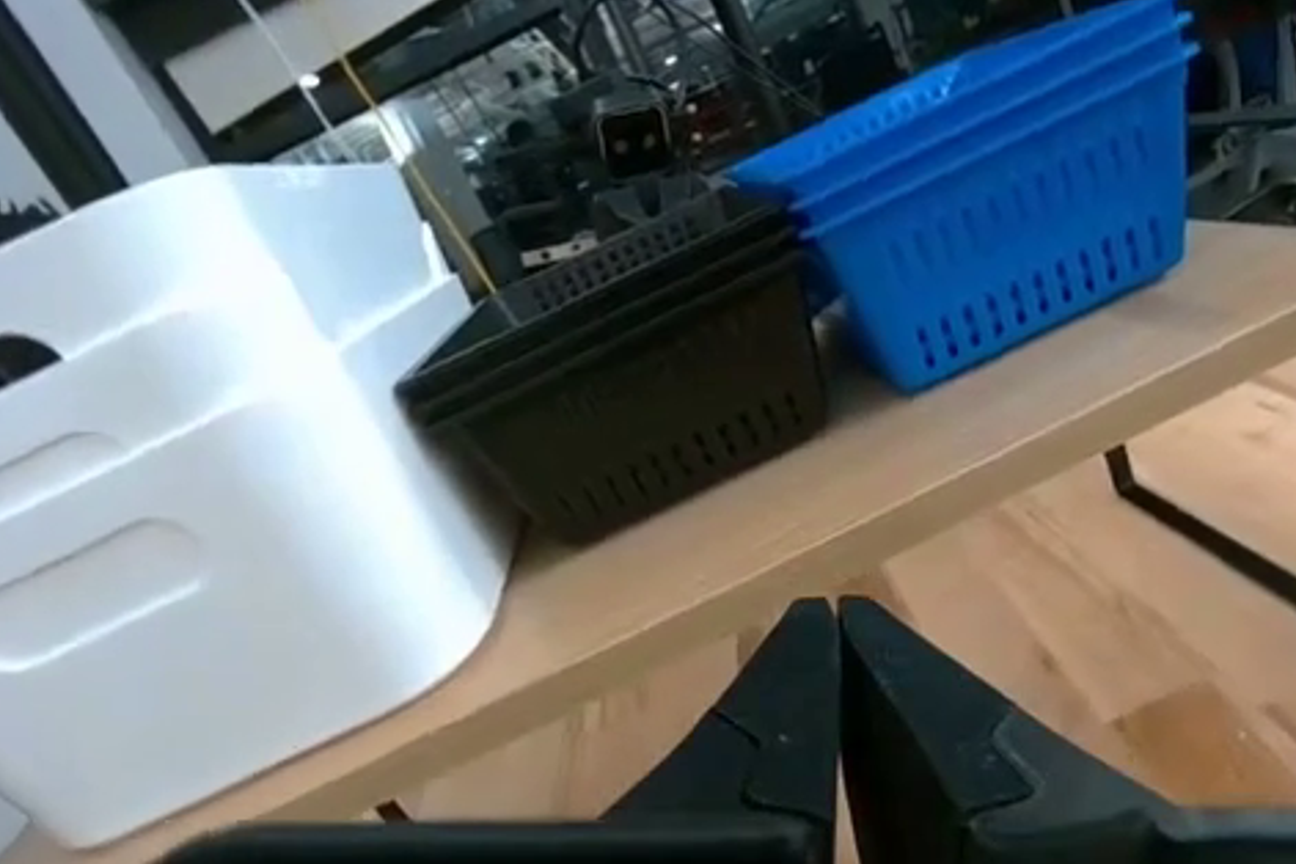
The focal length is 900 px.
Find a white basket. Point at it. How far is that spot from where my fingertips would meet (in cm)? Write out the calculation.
Where the fingertips would meet: pixel (840, 632), depth ≈ 10.9 cm
White basket: pixel (182, 559), depth ≈ 20.0 cm
Forward = object depth - fingertip depth = 20.0 - 10.9 = 9.1 cm
Right of the fingertips ≈ -14.0 cm
Down from the fingertips ≈ 0.0 cm
Distance = √(forward² + right² + down²) = √(9.1² + (-14.0)² + 0.0²) = 16.7 cm
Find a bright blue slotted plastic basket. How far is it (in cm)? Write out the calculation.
Location: (1002, 221)
Edges: (833, 274), (1182, 109)
Size in the image = √((1182 - 833)² + (274 - 109)²) = 386 px
Actual size ≈ 10.3 cm
Distance from the camera = focal length · actual size / size in the image = 900 · 10.3 / 386 = 24.0 cm
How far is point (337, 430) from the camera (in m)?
0.205
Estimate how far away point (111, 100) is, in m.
3.441
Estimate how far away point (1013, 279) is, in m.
0.250
